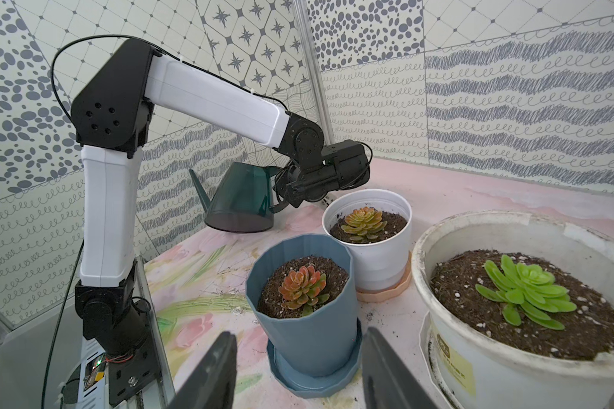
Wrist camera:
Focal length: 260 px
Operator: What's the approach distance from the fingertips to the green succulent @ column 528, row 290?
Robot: 10 centimeters along the approach axis.
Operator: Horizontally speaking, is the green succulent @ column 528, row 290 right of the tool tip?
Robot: yes
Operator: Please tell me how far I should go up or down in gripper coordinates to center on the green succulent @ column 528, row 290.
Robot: The gripper should go 8 centimeters down.
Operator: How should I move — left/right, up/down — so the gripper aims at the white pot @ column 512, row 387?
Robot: That's 17 centimeters right and 13 centimeters down.
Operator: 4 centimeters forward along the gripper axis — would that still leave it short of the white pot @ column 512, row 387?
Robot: yes
